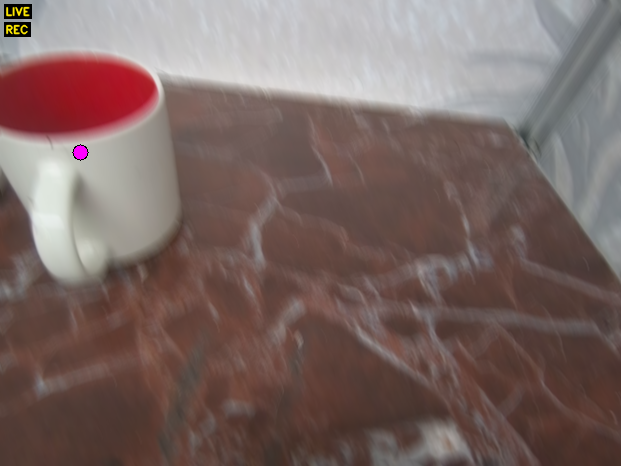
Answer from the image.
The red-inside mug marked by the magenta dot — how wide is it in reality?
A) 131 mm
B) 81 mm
B
